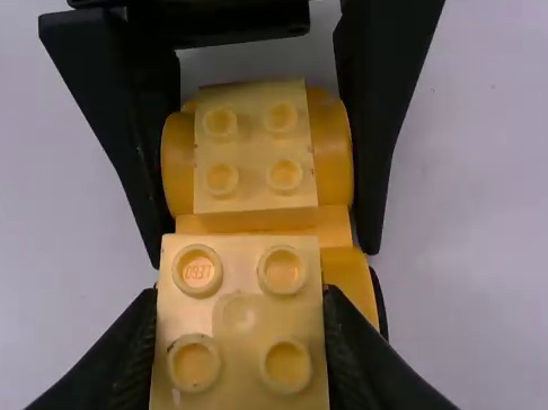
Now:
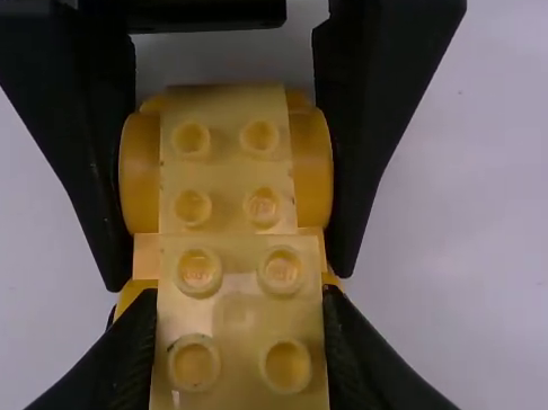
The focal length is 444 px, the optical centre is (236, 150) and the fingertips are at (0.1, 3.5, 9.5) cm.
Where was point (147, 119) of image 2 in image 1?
[186, 115]
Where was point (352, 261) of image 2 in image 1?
[377, 238]
